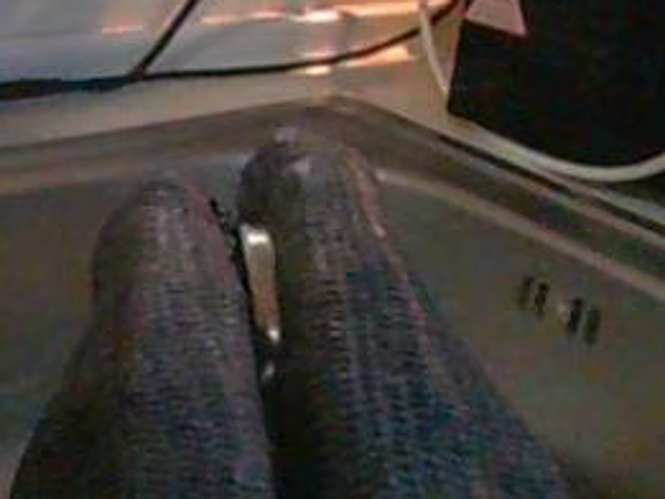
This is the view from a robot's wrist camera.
> How much distance separates the camera from the spot at pixel x=118, y=372 (centimeters)? Roughly is fine.
Along the camera's viewing axis, the spot at pixel x=118, y=372 is 7 cm out.
> Relative to the camera, is the spot at pixel x=278, y=459 farther off than the spot at pixel x=602, y=141? Answer yes or no.
no
> Give me the range from the camera to the spot at pixel x=408, y=123. Measure in centimeters. Roughly is fine.
The photo places the spot at pixel x=408, y=123 at a depth of 61 cm.
> i need the depth for the spot at pixel x=480, y=24
Measure in centimeters. Roughly is fine.
The estimated depth of the spot at pixel x=480, y=24 from the camera is 60 cm.
> Is the spot at pixel x=515, y=82 more in the foreground than the spot at pixel x=87, y=459? Answer yes or no.
no
